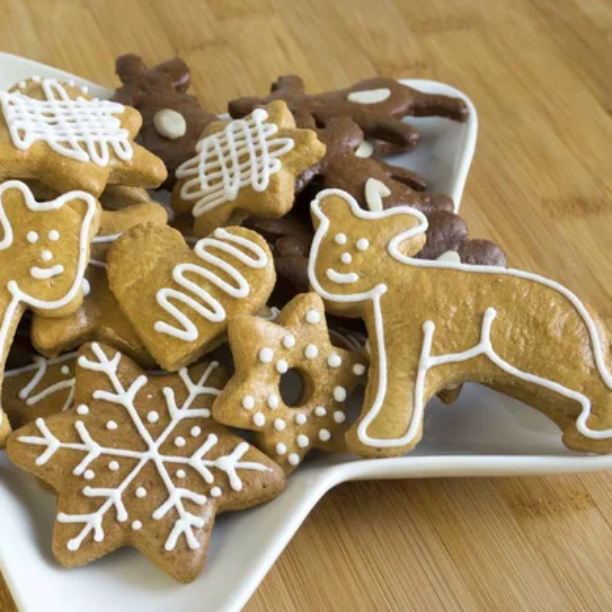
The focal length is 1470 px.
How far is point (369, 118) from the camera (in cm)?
45.8
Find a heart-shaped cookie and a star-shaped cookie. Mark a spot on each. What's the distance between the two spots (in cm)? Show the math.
Heart-shaped cookie: at (187, 287), depth ≈ 38.4 cm
Star-shaped cookie: at (143, 463), depth ≈ 36.9 cm
Gap in the image plane ≈ 4.6 cm
Depth gap = 38.4 - 36.9 = 1.5 cm
Total distance = √(gap in the image plane² + depth gap²) = √(4.6² + 1.5²) = 4.8 cm
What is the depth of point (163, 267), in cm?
38.9
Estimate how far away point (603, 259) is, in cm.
46.8
